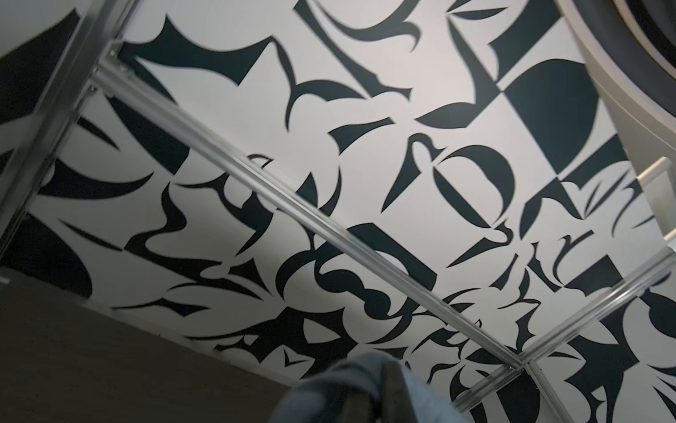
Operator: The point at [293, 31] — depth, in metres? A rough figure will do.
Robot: approximately 0.46 metres
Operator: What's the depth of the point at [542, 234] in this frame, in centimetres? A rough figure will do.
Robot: approximately 66 centimetres
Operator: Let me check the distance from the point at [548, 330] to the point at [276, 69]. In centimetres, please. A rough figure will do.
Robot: approximately 98 centimetres
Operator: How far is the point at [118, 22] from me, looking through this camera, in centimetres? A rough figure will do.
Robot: approximately 44 centimetres
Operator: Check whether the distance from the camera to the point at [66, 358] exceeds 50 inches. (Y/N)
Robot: N
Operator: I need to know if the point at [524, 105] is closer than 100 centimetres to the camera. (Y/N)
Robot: Y
